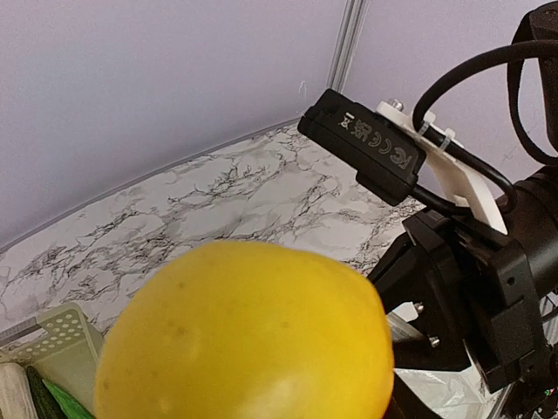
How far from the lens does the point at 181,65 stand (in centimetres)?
43.7

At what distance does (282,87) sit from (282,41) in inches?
4.55

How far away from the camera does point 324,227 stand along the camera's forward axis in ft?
1.657

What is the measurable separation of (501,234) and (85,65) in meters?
0.495

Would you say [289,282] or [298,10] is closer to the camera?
[289,282]

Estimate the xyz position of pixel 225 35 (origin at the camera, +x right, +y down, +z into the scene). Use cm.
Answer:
(-10.5, -31.8, 44.7)

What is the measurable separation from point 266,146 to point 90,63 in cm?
39.2

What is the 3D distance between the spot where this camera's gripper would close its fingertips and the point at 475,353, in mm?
83

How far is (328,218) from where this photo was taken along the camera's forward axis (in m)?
0.519

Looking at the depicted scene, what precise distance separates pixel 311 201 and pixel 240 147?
199 mm

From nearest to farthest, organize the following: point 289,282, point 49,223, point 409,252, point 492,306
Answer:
point 289,282
point 492,306
point 409,252
point 49,223

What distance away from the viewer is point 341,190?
1.864 feet

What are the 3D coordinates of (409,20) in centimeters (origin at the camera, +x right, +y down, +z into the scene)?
(26.3, -40.9, 48.8)

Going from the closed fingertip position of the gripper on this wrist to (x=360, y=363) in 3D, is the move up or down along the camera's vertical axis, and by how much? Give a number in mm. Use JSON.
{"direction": "up", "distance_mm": 23}

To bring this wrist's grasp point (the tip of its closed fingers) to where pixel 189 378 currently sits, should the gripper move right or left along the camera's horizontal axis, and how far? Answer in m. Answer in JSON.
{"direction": "left", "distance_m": 0.018}

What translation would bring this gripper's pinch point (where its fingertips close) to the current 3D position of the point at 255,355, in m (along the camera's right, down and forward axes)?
(-0.006, -0.028, -0.045)

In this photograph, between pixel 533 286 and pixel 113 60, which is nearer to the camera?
pixel 533 286

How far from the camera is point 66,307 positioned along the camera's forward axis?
264mm

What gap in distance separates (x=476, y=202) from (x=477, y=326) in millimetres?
54

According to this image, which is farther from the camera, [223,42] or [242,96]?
[242,96]

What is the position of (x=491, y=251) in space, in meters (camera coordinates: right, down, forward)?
(0.074, 0.013, 0.087)

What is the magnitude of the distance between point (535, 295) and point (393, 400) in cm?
6.3

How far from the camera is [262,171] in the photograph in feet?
1.874

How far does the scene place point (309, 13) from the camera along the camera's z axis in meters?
0.516

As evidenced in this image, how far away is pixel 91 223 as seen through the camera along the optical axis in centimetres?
43.5

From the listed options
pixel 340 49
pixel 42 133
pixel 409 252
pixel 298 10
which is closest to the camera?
pixel 409 252

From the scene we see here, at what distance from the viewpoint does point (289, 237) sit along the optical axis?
481 millimetres
